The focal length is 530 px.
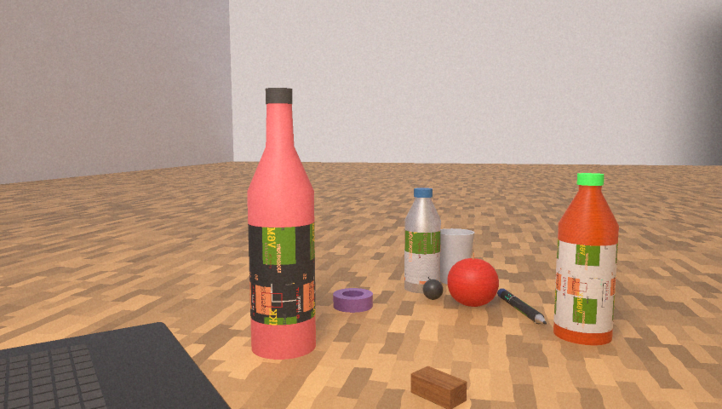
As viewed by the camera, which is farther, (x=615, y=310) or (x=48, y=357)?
(x=615, y=310)

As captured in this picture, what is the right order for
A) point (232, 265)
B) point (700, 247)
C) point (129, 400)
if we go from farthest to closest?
point (700, 247)
point (232, 265)
point (129, 400)

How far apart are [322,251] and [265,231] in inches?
23.07

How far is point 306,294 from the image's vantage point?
1.982 ft

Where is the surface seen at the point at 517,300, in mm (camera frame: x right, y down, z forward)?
(225, 138, 769)

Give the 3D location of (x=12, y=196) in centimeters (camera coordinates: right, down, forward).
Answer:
(-148.1, -3.4, 226.8)

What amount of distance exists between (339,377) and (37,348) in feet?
1.126

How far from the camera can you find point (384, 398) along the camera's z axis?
510 millimetres

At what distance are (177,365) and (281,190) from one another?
0.694 ft

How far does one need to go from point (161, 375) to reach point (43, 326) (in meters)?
0.278

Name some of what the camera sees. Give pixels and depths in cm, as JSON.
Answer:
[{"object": "ball", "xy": [432, 289], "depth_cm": 80.4}, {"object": "cup", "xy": [454, 249], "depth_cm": 88.7}, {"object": "bottle", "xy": [421, 242], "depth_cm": 84.2}, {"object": "block", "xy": [438, 387], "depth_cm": 49.3}]

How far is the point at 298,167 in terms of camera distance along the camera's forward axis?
597mm

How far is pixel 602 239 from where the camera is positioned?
0.623m

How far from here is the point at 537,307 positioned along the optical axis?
783mm

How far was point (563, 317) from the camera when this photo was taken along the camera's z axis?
655 mm

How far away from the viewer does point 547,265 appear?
40.88 inches

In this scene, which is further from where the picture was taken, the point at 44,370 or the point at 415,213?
the point at 415,213

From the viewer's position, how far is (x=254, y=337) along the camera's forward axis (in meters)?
0.612
